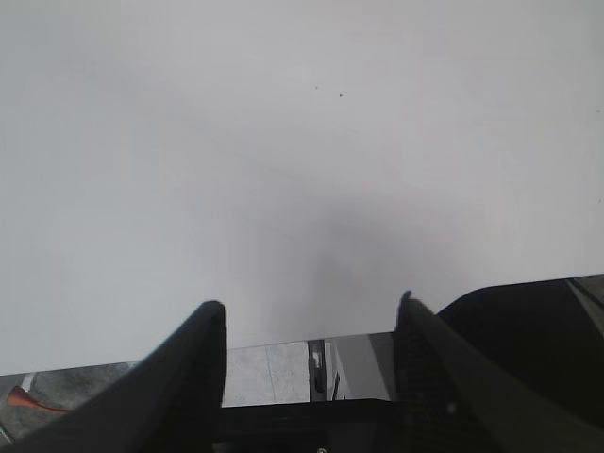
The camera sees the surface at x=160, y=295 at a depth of 0.304m.
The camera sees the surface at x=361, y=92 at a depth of 0.278m.
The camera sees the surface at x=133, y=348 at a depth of 0.311m.
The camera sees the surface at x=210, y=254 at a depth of 0.298m.
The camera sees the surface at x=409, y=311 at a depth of 0.110m.
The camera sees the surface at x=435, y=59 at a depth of 0.275m.
